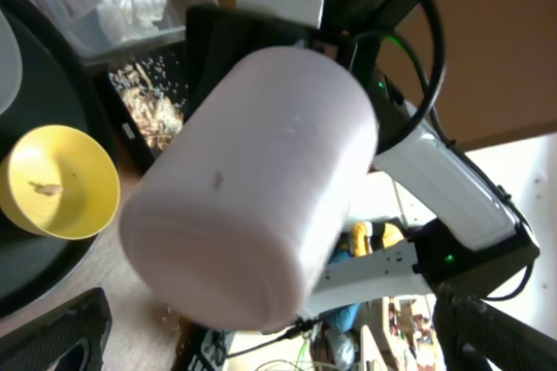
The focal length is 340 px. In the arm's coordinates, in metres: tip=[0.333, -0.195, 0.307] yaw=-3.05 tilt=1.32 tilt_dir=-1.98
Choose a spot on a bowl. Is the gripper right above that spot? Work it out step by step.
Bowl: at (57, 184)
Going straight down, the gripper lands at: (268, 304)
Gap right in the image ≈ 0.081 m, after correcting for the viewing angle (in raw pixels, the point is left of the landing spot)
Gap up in the image ≈ 0.177 m
Image right, in the arm's axes = (cos(yaw), sin(yaw)) = (cos(-3.05), sin(-3.05)) = (-0.996, -0.091)
Image up, in the arm's axes = (-sin(yaw), cos(yaw)) = (0.091, -0.996)
Move = gap right × image right + gap up × image up = 0.081 × (-0.996, -0.091) + 0.177 × (0.091, -0.996) = (-0.065, -0.184) m
New position = tip + move = (0.333, -0.195) + (-0.065, -0.184) = (0.268, -0.379) m
Length of the move = √((-0.065)² + (-0.184)²) = 0.195 m
Lined up (within 0.02 m)? 0.195 ≥ 0.02, so no
